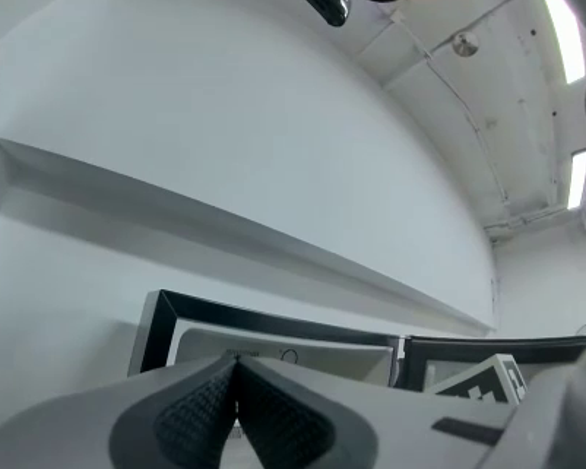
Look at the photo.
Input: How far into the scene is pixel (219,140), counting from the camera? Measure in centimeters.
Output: 57.0
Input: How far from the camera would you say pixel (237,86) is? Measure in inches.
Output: 26.8
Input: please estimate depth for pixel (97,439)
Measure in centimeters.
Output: 2.7
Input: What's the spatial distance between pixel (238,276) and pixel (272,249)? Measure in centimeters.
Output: 15.8
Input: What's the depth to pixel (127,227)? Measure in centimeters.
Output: 50.5
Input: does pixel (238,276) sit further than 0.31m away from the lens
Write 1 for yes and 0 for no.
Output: 1
